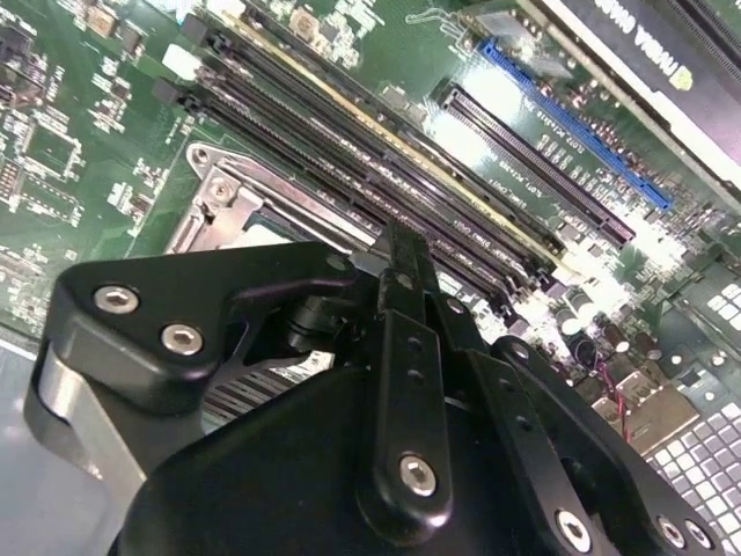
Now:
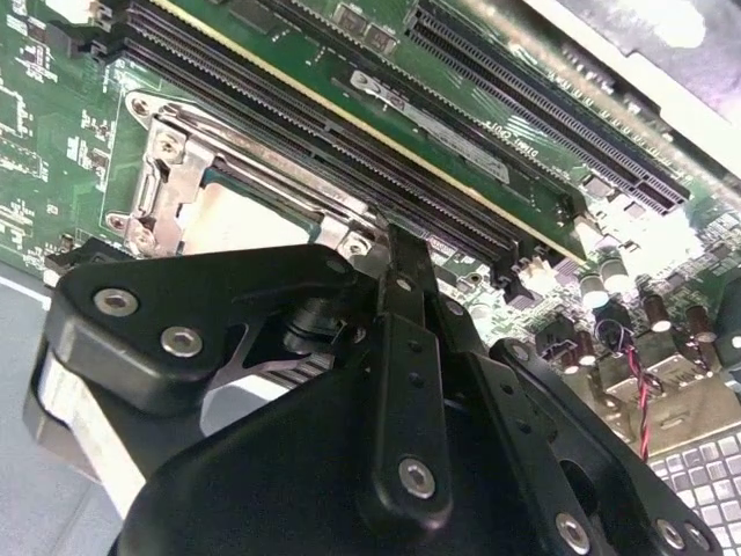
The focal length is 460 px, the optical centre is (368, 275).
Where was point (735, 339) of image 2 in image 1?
[674, 358]
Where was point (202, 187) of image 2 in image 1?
[244, 229]
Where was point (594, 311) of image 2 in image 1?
[570, 338]
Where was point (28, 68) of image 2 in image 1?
[97, 119]
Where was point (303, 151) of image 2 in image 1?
[344, 198]
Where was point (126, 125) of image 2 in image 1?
[179, 173]
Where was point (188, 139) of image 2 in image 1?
[241, 185]
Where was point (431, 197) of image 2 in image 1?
[446, 239]
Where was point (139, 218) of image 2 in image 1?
hidden
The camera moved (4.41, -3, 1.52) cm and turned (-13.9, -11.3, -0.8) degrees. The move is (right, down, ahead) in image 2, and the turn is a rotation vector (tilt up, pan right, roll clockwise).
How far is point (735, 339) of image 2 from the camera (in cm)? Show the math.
Same point in image 1: (674, 358)
Lens distortion: small
Without the rotation = (674, 358) rotated by (13.9, 11.3, 0.8) degrees = (819, 255)
Parallax in x = 819 - 735 = 84 px
Pixels from centre = 819 - 368 = 451 px
Depth = (focal length * move right - pixels from centre * move ahead) / parallax = (460 * 4.41 - 451 * 1.52) / 84 = (2028.6 - 685.52) / 84 = 1343.08 / 84 = 16.0 cm
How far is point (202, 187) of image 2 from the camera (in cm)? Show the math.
Same point in image 1: (244, 229)
Lens distortion: small
Without the rotation = (244, 229) rotated by (13.9, 11.3, 0.8) degrees = (335, 113)
Parallax in x = 335 - 202 = 133 px
Pixels from centre = 335 - 368 = -33 px
Depth = (focal length * move right - pixels from centre * move ahead) / parallax = (460 * 4.41 - (-33) * 1.52) / 133 = (2028.6 - (-50.16)) / 133 = 2078.76 / 133 = 15.6 cm
